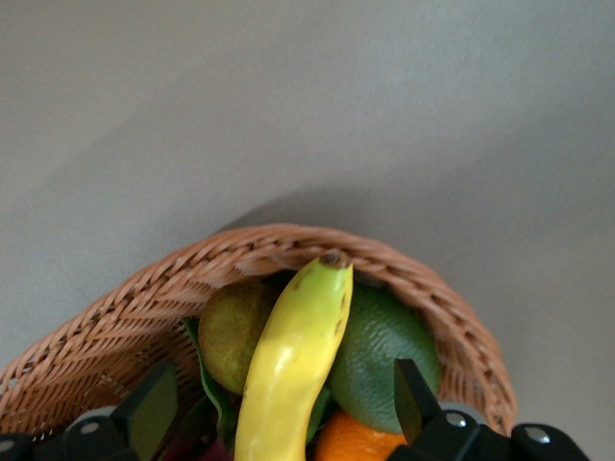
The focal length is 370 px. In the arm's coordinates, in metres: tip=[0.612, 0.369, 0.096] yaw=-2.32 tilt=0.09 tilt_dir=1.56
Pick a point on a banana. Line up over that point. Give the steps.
Banana: pixel (293, 367)
Where the gripper would land: (287, 357)
Error right in the picture ≈ 0.003 m
Error up in the picture ≈ -0.006 m
Picture right, in the arm's axes = (cos(yaw), sin(yaw)) = (cos(-2.32), sin(-2.32)) = (-0.681, -0.732)
Picture up, in the arm's axes = (-sin(yaw), cos(yaw)) = (0.732, -0.681)
Move = error right × picture right + error up × picture up = 0.003 × (-0.681, -0.732) + (-0.006) × (0.732, -0.681) = (-0.006, 0.002) m
New position = tip + move = (0.612, 0.369) + (-0.006, 0.002) = (0.606, 0.371) m
Distance to move = √((-0.006)² + 0.002²) = 0.006 m
Lined up to begin with (within 0.02 m)? 0.006 < 0.02, so yes
